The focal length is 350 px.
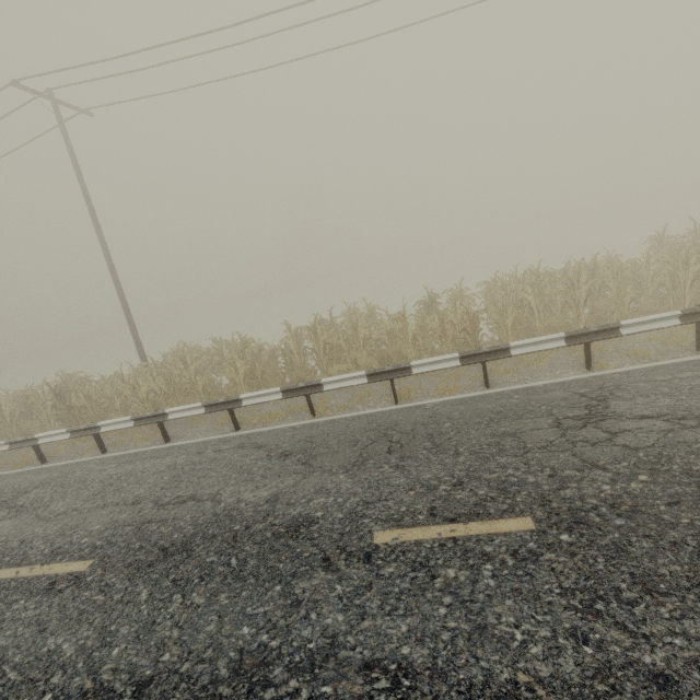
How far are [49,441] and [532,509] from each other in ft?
37.2

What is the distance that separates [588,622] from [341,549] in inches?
94.0

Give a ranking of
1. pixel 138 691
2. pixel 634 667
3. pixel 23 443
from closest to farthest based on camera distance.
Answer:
pixel 634 667 → pixel 138 691 → pixel 23 443

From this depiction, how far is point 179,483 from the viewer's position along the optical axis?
6496mm

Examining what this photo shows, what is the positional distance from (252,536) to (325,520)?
101 cm

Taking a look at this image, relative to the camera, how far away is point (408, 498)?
4625 mm

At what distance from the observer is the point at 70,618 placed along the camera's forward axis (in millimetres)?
4109

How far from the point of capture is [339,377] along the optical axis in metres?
7.71

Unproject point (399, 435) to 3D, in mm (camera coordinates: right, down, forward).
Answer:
(889, 1534, 6254)

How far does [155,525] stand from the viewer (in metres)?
5.42

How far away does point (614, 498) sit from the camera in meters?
3.83

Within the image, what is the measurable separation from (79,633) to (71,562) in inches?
61.3

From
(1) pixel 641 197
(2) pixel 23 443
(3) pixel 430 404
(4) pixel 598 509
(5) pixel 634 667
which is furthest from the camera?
(1) pixel 641 197

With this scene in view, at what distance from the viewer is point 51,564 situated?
5.12m

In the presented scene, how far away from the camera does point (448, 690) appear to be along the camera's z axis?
8.56ft

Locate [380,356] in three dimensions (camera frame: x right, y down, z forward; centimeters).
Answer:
(98, 20, 1136)

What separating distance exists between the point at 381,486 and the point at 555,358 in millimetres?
5790

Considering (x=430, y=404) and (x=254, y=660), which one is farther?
(x=430, y=404)

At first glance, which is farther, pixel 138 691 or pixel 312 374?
pixel 312 374

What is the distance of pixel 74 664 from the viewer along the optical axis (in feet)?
11.6

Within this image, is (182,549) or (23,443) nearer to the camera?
(182,549)
